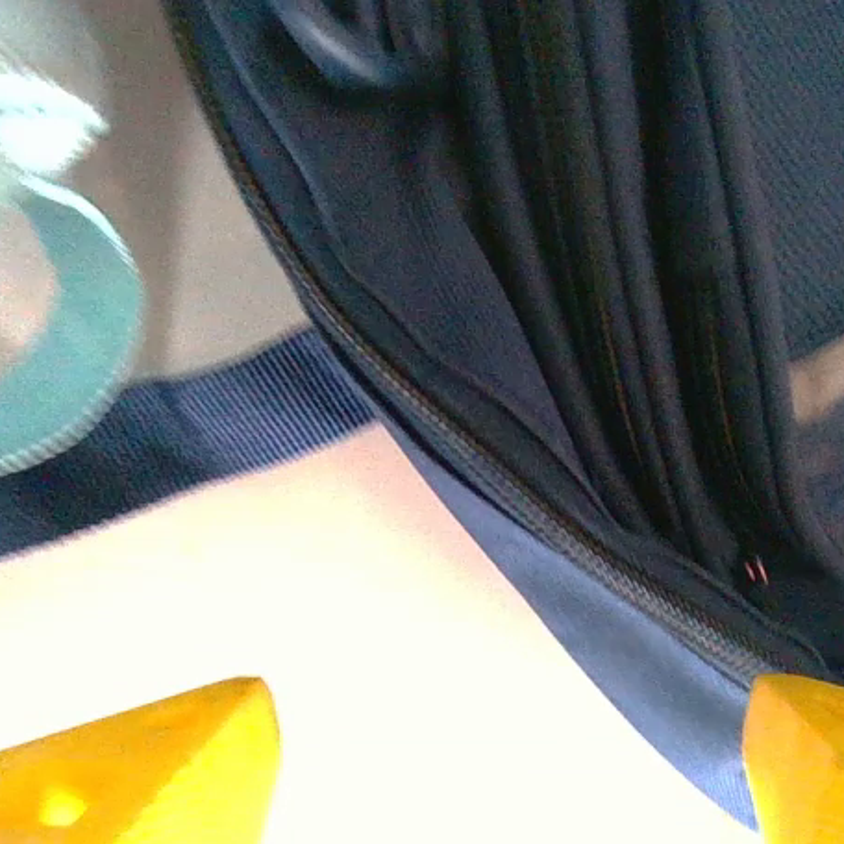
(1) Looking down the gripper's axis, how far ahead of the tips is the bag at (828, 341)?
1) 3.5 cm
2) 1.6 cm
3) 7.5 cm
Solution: 3
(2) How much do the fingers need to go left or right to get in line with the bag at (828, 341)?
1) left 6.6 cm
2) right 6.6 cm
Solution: 2
